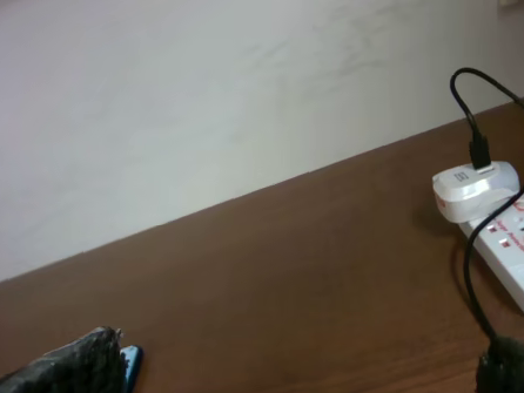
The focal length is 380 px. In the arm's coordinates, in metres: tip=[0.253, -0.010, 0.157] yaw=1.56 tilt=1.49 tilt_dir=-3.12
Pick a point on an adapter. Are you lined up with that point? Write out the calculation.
Adapter: pixel (474, 188)
Going straight down, the gripper lands: below the picture
Error right in the picture ≈ 0.113 m
Error up in the picture ≈ 0.237 m
Picture right, in the arm's axes = (cos(yaw), sin(yaw)) = (cos(1.56), sin(1.56)) = (0.011, 1.000)
Picture up, in the arm's axes = (-sin(yaw), cos(yaw)) = (-1.000, 0.011)
Move = error right × picture right + error up × picture up = 0.113 × (0.011, 1.000) + 0.237 × (-1.000, 0.011) = (-0.236, 0.116) m
Goal = tip + move = (0.253, -0.010) + (-0.236, 0.116) = (0.017, 0.106) m
Length of the move = √((-0.236)² + 0.116²) = 0.263 m
Lined up (within 0.02 m)? 0.263 ≥ 0.02, so no
